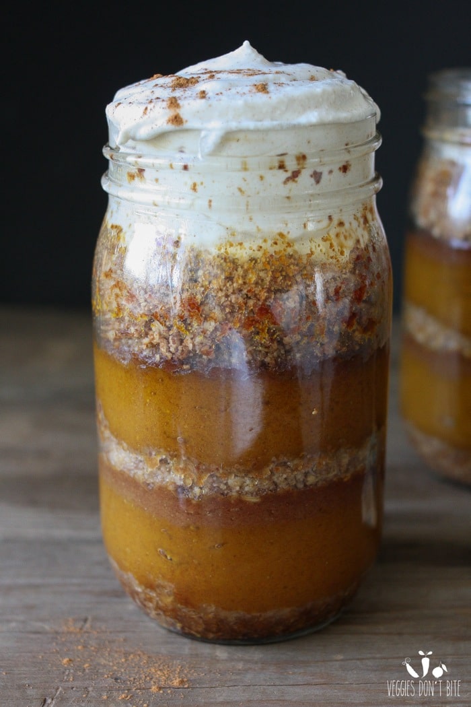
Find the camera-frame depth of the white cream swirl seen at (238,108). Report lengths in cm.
roughly 40.4 centimetres
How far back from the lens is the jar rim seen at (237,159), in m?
roughly 0.410 metres
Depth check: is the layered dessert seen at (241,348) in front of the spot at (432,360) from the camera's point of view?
yep
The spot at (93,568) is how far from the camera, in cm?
roughly 51.7 centimetres
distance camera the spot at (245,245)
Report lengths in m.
roughly 0.417 metres
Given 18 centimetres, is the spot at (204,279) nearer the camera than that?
nope
